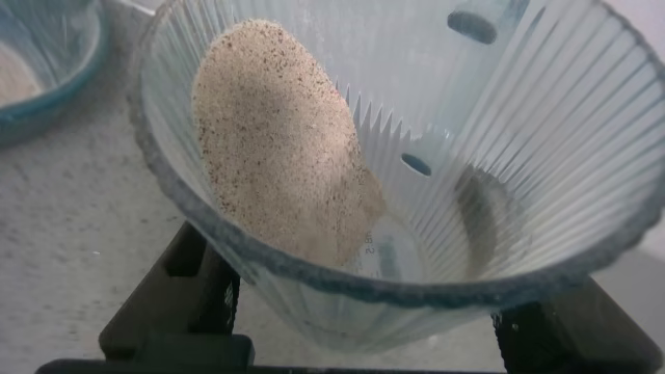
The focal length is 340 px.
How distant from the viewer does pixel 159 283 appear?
0.246 feet

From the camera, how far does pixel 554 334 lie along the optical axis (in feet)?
0.233

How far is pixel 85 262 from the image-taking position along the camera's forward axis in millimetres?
202

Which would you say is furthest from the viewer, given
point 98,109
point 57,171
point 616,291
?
point 616,291

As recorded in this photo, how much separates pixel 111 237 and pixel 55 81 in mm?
108

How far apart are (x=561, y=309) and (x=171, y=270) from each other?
0.290 feet

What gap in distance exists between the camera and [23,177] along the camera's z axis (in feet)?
0.660

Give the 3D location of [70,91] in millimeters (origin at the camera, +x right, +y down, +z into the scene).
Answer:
(-123, -47, 158)

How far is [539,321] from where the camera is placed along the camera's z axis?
7.5 cm

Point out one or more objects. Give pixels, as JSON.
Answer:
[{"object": "ribbed clear cup", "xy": [499, 156]}]

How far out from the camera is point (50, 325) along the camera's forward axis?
0.604 ft

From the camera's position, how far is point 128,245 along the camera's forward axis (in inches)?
8.53

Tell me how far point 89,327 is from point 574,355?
23.0cm

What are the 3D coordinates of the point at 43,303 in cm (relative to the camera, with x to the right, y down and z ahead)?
(-16.0, 6.3, 18.6)

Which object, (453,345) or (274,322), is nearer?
(274,322)

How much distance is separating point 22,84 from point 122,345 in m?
0.235

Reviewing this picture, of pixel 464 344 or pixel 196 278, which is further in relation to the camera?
pixel 464 344

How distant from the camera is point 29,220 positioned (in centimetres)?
19.5
